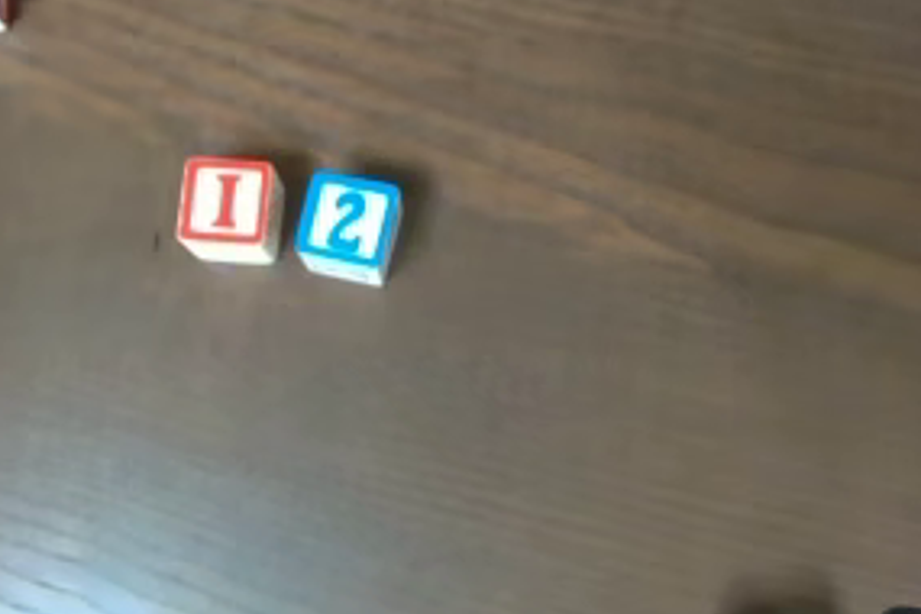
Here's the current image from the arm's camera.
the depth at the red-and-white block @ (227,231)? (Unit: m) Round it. Approximately 0.35 meters.
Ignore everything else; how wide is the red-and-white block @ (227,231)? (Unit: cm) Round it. Approximately 4 centimeters.
